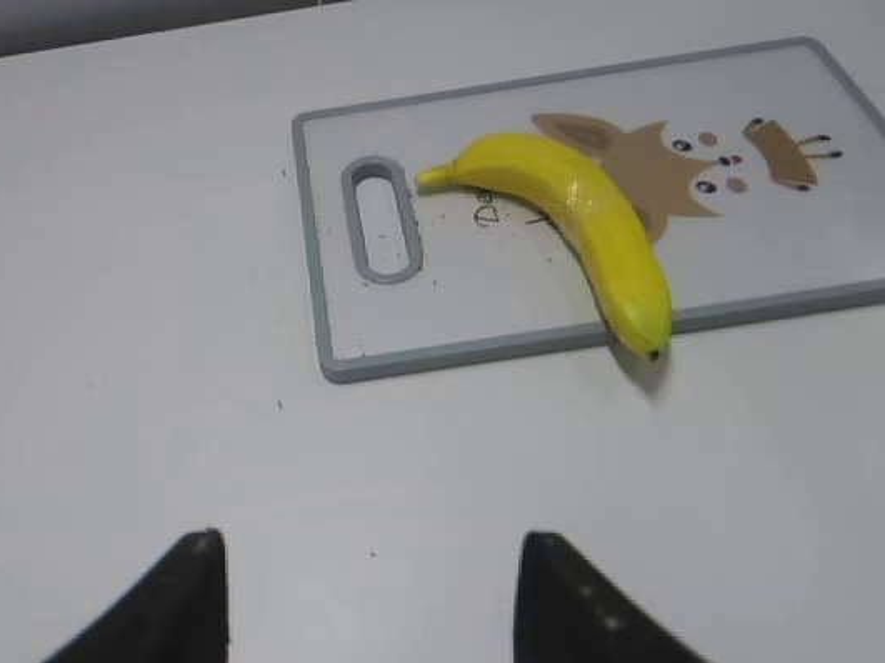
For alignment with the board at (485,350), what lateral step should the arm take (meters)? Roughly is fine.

Estimate: 0.06 m to the right.

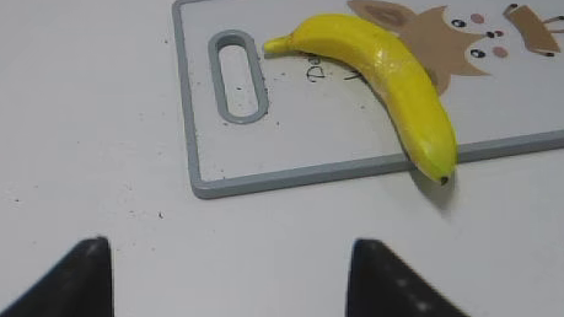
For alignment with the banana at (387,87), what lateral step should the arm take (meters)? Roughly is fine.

Estimate: 0.12 m to the right.

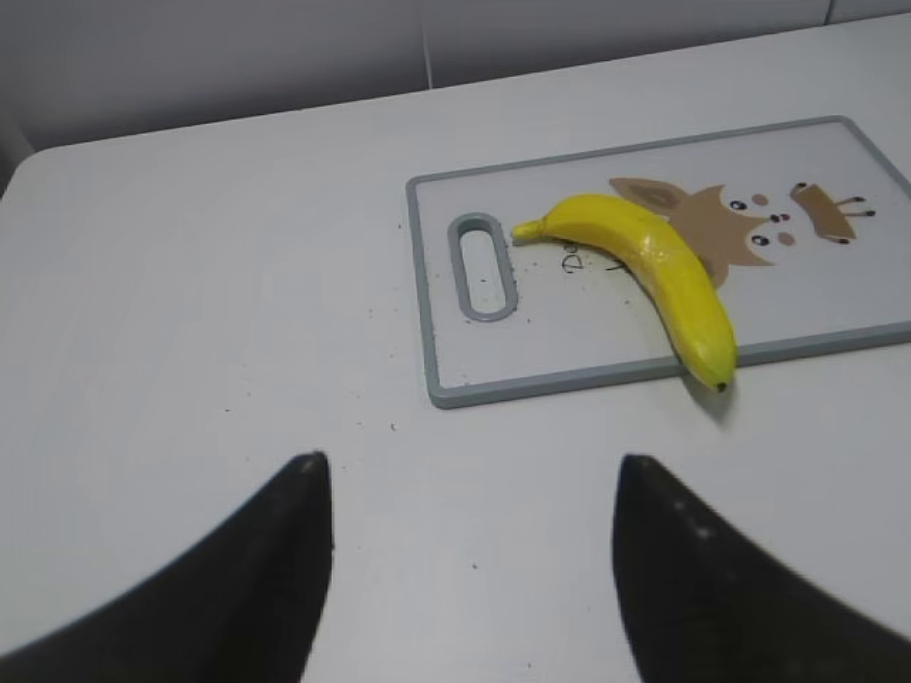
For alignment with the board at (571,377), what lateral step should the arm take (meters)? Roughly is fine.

Estimate: 0.06 m to the right.

